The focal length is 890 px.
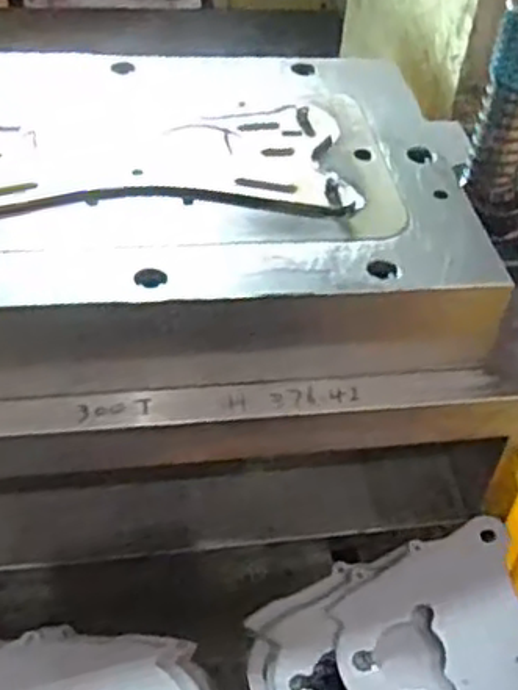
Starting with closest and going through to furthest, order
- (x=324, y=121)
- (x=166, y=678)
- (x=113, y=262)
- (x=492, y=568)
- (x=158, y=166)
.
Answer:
1. (x=166, y=678)
2. (x=492, y=568)
3. (x=113, y=262)
4. (x=158, y=166)
5. (x=324, y=121)

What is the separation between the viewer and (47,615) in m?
0.682

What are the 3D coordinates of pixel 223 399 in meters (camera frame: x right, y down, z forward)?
(-0.024, 0.037, 0.599)

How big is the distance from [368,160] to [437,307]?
15.8 centimetres

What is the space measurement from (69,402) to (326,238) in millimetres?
203

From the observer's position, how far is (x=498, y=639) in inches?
18.98

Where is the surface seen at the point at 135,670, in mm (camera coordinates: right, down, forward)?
(-65, 171, 462)

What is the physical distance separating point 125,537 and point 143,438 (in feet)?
0.458

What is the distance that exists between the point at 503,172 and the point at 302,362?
24.9 cm

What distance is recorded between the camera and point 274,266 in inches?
22.90

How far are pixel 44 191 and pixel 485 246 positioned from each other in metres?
0.308

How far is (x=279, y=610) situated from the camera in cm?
49.7

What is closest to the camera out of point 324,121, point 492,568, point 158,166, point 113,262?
point 492,568

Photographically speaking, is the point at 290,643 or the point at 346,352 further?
the point at 346,352

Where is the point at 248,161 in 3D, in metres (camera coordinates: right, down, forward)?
(-0.008, -0.136, 0.672)

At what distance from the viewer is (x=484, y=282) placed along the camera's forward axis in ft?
1.936

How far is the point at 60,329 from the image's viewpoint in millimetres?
560

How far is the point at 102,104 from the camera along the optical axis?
71.4cm

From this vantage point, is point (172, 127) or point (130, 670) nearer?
point (130, 670)

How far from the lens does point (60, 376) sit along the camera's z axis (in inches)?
22.62

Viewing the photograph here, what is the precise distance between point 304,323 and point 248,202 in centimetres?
10.9

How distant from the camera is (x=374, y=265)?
0.596m

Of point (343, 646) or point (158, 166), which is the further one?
point (158, 166)
